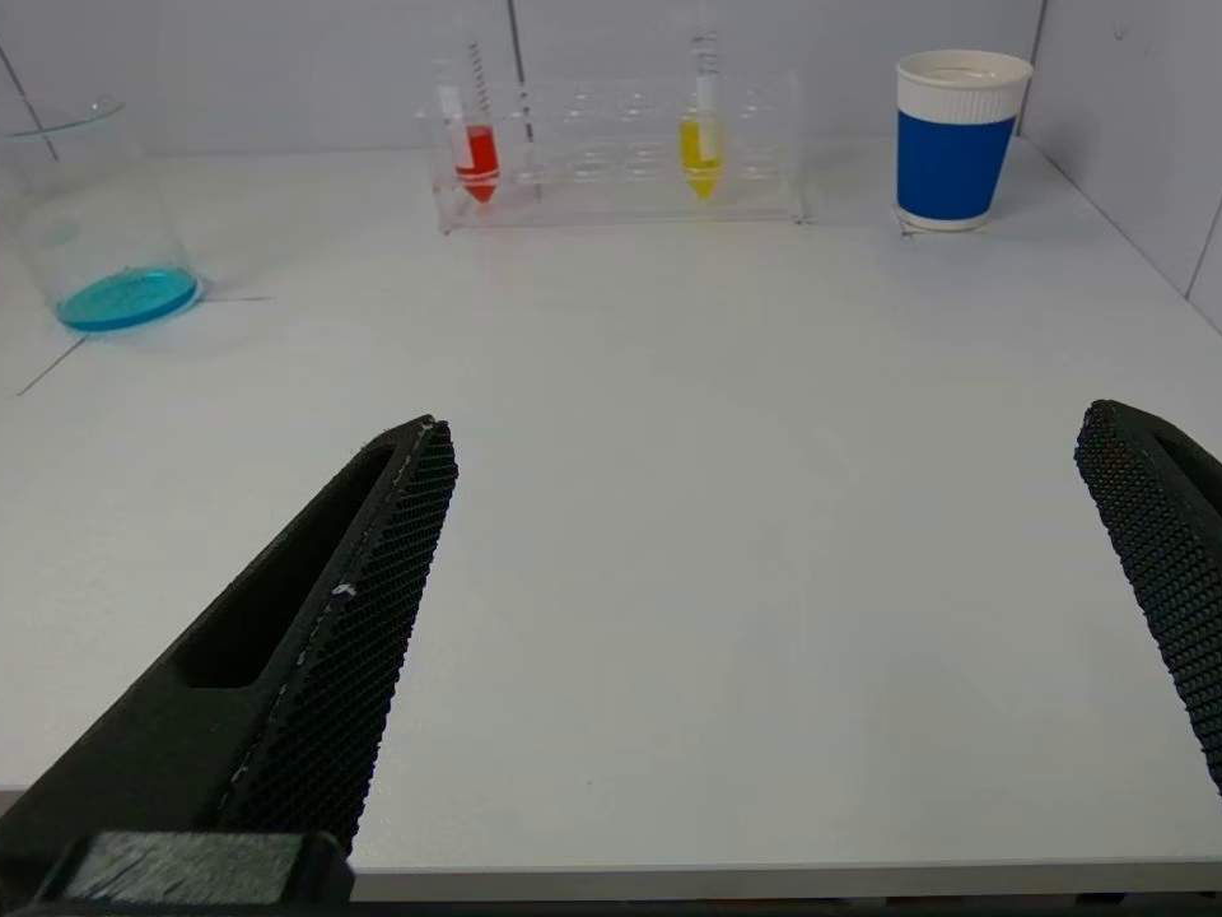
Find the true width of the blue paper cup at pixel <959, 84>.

Approximately 2.5 inches

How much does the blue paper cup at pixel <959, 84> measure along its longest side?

Approximately 4.3 inches

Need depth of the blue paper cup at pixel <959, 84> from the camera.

Approximately 18.0 inches

